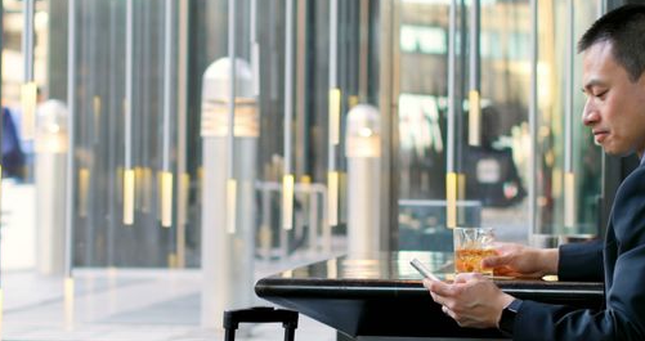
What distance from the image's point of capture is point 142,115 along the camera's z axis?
5025 millimetres

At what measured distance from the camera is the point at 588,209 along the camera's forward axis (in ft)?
15.9

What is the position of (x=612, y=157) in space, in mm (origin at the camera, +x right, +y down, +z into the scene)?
(893, -39, 4721)

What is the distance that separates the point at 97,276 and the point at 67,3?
91 cm

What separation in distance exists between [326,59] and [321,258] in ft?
2.10

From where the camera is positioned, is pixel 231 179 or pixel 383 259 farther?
pixel 231 179

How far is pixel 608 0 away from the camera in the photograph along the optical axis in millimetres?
4753

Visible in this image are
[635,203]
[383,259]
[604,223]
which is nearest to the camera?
[635,203]

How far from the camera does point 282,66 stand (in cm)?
496

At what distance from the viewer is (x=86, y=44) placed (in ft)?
16.5

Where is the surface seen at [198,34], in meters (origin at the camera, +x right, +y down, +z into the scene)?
(-0.40, -0.45, 4.99)

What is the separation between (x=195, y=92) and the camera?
4.99 m

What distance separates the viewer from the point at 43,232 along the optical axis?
5.09 meters

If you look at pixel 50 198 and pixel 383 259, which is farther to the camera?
pixel 50 198

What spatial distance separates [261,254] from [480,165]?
30.0 inches

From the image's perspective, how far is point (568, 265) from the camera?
10.2ft

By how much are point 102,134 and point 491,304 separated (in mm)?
2718

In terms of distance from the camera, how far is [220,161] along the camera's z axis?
496 centimetres

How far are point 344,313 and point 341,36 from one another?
215 centimetres

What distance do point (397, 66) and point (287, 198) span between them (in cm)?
55

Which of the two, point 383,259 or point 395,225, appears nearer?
point 383,259

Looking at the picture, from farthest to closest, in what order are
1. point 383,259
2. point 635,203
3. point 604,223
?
point 604,223 > point 383,259 > point 635,203

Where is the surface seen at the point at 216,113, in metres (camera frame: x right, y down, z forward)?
(-0.34, -0.18, 4.97)
